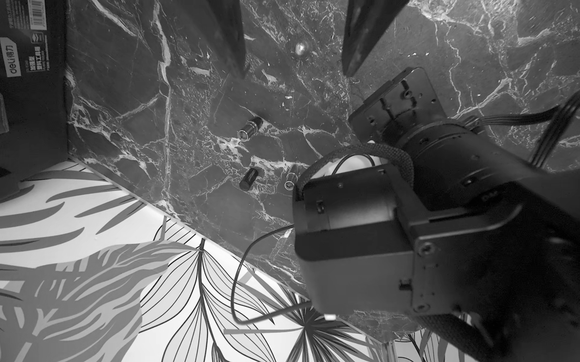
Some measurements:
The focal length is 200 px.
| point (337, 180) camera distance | 11 centimeters |
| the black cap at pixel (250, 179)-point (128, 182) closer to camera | the black cap at pixel (250, 179) |
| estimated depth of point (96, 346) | 34 centimeters |
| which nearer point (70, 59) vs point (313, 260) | point (313, 260) |
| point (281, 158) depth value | 38 centimeters |
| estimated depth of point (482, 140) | 11 centimeters |
